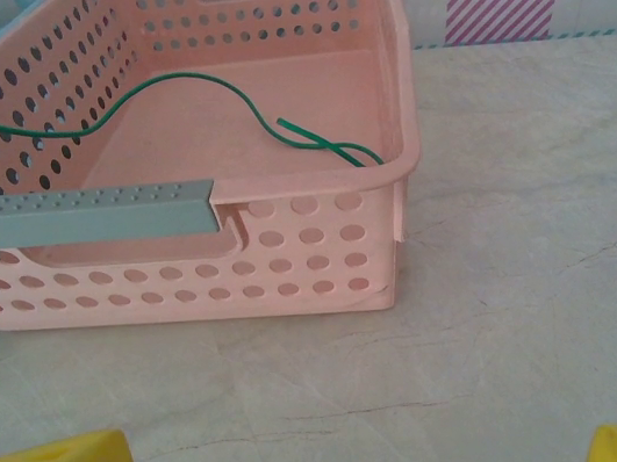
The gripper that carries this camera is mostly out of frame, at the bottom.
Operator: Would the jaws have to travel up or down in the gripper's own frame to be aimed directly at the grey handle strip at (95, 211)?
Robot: up
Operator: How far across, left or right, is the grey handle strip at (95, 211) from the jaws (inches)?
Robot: 3.2 inches to the left
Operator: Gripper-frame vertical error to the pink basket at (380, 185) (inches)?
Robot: 1.5 inches up
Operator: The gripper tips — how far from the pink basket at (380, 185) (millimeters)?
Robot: 77 millimeters
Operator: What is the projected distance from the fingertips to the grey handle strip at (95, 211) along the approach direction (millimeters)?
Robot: 66 millimeters
